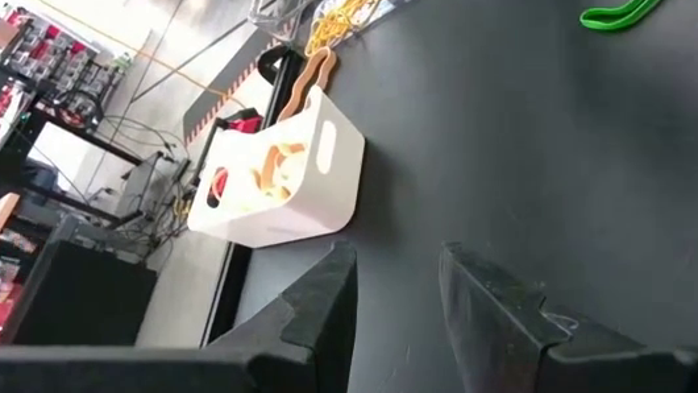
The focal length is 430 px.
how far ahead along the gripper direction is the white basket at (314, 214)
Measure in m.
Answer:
0.278 meters
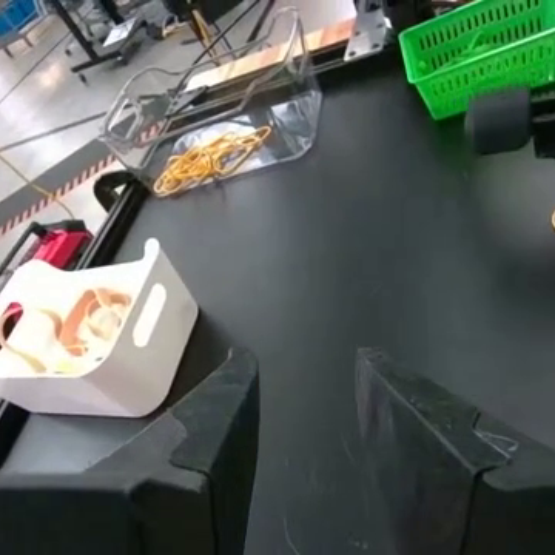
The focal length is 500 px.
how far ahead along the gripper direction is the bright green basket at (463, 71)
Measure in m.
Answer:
0.403 meters
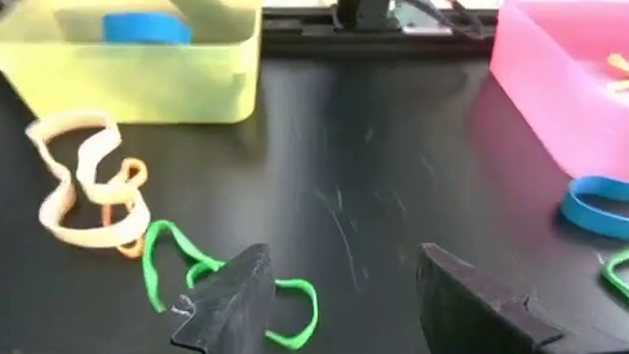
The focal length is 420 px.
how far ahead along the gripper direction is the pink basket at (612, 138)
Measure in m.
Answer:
0.155 meters
